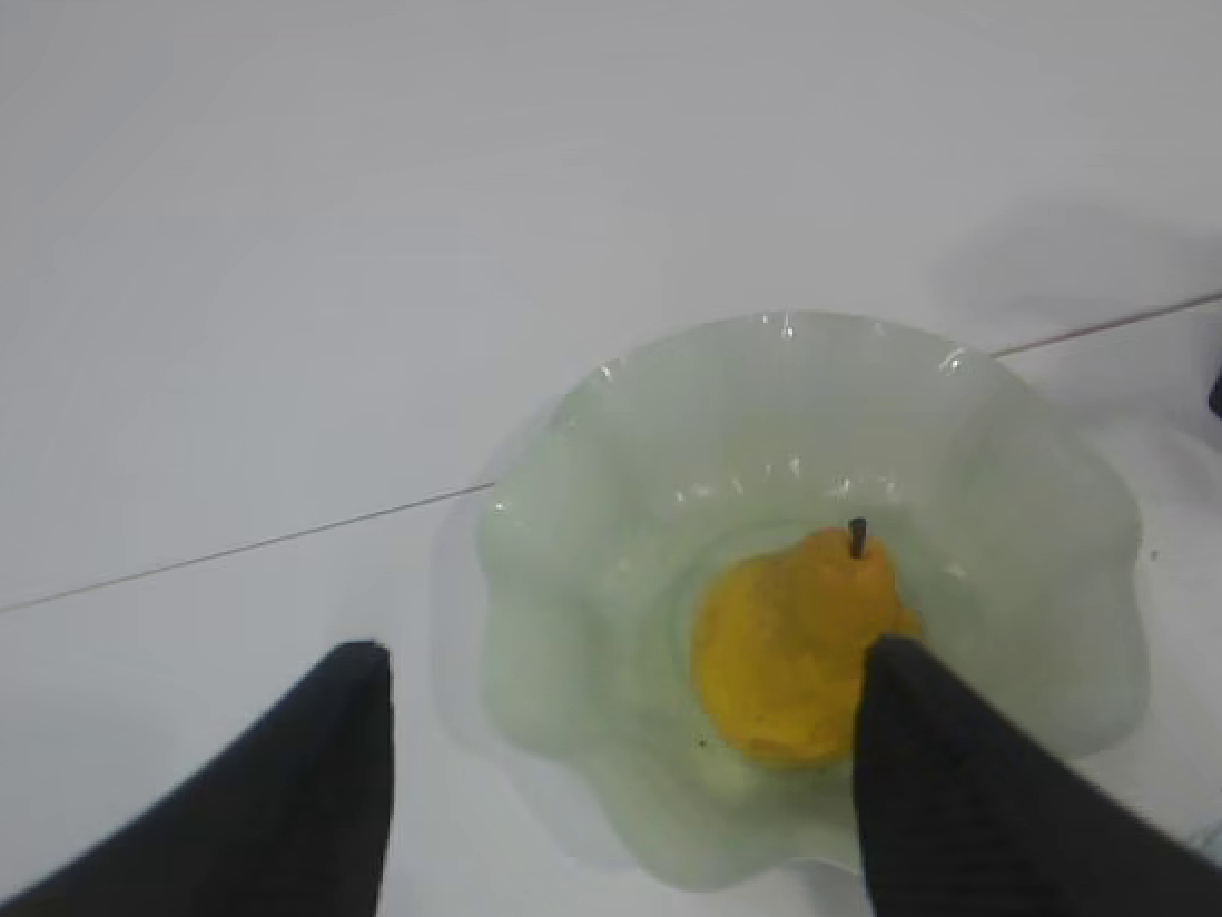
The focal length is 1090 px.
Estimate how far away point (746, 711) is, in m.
0.337
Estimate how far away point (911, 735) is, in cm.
10.0
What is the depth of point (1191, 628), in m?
0.385
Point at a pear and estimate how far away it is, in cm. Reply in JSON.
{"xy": [791, 644], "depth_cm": 32.8}
